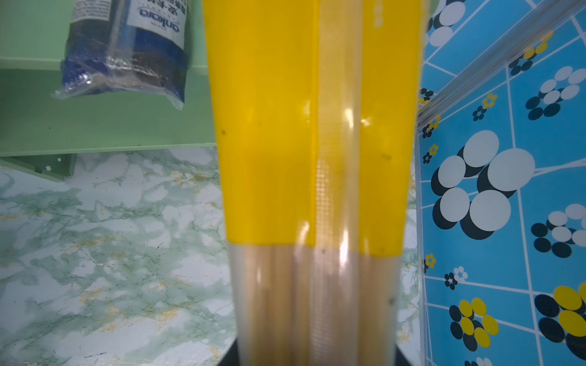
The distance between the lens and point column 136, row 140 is 0.293 m.
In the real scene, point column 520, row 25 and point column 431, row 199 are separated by 0.358 m, point to point.
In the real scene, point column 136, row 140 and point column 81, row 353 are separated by 0.310 m, point to point.
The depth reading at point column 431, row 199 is 0.533 m.
